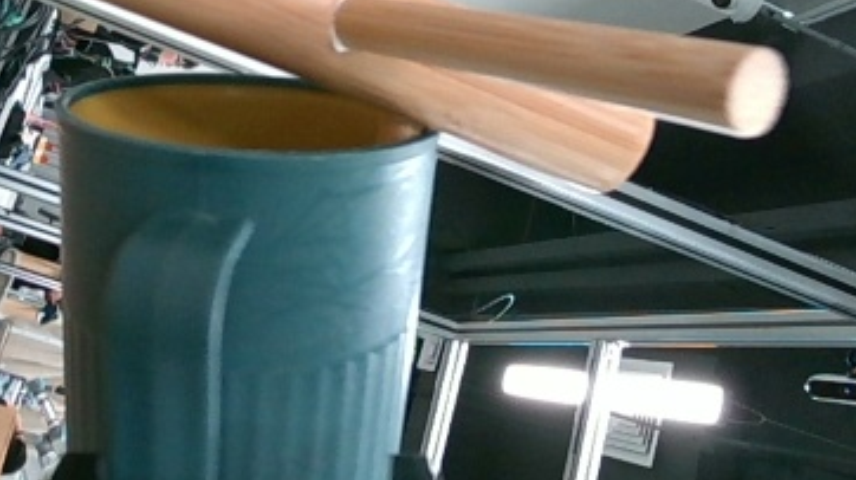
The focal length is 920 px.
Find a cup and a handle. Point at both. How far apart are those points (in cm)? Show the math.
Cup: at (247, 213), depth ≈ 13.7 cm
Handle: at (173, 268), depth ≈ 13.4 cm
Gap across the image ≈ 1.3 cm
Depth gap = 13.7 - 13.4 = 0.3 cm
Distance = √(gap across the image² + depth gap²) = √(1.3² + 0.3²) = 1.3 cm
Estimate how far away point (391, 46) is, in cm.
15.1
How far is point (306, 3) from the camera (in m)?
0.161
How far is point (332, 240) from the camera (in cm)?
14.1
